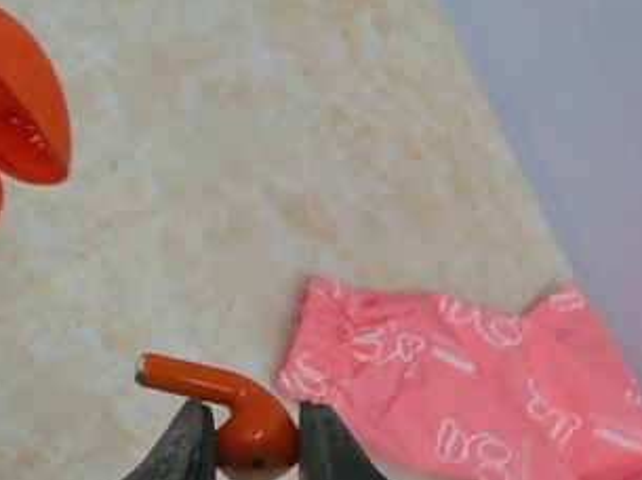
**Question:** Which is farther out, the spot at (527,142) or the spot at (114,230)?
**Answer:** spot at (527,142)

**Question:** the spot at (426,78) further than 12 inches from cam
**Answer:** Yes

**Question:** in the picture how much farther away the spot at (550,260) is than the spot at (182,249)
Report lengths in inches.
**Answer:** 9.5

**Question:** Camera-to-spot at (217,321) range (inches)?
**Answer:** 19.1

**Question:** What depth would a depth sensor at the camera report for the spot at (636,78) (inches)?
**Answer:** 25.8

